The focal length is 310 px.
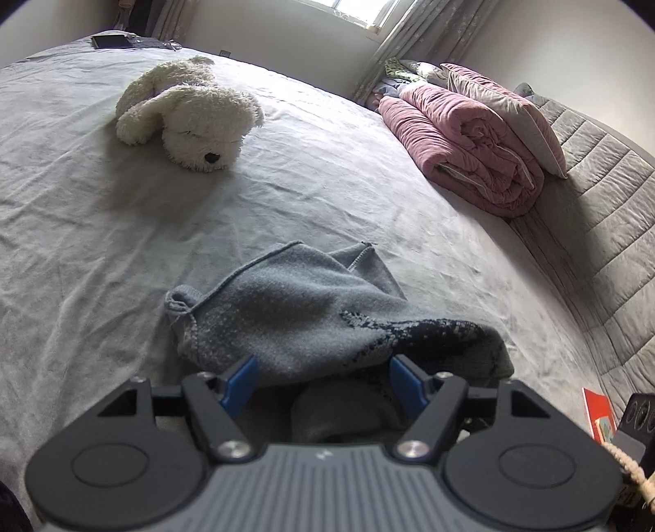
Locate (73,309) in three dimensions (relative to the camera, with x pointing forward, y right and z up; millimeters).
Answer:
(175, -188, -16)

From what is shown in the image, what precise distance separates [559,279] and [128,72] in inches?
55.12

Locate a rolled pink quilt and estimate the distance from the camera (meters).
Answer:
(463,147), 0.815 meters

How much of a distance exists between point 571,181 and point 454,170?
526 millimetres

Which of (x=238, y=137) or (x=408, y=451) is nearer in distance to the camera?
(x=408, y=451)

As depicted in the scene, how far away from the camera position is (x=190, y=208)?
1.014 ft

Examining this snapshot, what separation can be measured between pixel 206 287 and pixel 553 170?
1189 millimetres

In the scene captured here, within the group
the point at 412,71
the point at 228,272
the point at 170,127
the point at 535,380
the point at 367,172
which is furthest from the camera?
the point at 412,71

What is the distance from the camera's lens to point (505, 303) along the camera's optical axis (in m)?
0.524

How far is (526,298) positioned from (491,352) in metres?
0.547

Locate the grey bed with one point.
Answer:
[82,229]

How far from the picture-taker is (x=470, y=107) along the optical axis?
0.735m

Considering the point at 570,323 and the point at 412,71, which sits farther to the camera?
the point at 412,71

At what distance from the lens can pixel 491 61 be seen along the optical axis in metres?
1.433

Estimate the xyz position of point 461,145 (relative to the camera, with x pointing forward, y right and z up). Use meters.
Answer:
(0.811, 0.431, 0.446)

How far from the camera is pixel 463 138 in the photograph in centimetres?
79.7

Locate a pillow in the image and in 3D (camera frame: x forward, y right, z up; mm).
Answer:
(508,115), at (729, 592, 553)

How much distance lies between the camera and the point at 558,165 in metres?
0.789

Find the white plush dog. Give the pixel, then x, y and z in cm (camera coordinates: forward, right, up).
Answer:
(193, 119), at (31.5, -16.2, 21.0)

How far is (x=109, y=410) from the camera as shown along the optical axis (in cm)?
6.9

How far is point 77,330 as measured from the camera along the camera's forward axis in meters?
0.168
